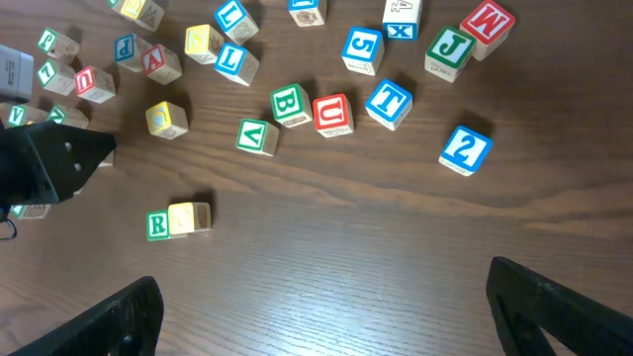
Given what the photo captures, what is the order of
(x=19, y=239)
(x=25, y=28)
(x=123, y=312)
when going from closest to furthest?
(x=123, y=312) → (x=19, y=239) → (x=25, y=28)

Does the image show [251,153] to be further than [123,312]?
Yes

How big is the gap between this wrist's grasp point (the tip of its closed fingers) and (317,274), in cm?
22.2

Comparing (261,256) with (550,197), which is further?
(261,256)

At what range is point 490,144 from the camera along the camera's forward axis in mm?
248

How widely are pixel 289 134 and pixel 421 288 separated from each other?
0.192 meters

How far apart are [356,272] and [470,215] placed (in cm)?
11.2

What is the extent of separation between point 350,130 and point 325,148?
33 millimetres

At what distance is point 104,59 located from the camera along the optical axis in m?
0.425

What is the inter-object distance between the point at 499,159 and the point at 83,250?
0.481 meters

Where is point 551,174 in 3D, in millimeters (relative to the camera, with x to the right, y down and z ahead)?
(194, -2, 259)

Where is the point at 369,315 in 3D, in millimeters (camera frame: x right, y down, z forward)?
(51, 127, 290)

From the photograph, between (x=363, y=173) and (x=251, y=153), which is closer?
(x=363, y=173)

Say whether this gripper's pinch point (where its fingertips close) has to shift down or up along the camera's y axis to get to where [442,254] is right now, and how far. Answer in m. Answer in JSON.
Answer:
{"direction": "down", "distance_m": 0.033}

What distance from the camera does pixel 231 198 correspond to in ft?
1.134

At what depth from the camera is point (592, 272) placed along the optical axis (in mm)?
244

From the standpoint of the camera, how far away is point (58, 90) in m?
0.426

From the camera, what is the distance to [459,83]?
28.8 cm

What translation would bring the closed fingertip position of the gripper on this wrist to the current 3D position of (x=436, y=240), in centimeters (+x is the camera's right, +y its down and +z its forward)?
(10.8, 2.1, 18.5)

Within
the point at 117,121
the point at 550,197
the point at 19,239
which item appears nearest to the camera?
the point at 550,197

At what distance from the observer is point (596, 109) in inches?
10.03

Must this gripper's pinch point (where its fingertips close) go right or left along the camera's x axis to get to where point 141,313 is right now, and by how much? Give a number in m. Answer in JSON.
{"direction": "left", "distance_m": 0.046}

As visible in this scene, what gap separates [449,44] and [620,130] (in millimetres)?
148

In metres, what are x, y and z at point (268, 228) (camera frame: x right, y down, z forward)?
(-0.046, 0.054, 0.329)

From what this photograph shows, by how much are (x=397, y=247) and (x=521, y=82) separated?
0.179m

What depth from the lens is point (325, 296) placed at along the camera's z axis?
0.998 ft

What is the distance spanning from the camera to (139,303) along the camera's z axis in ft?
0.280
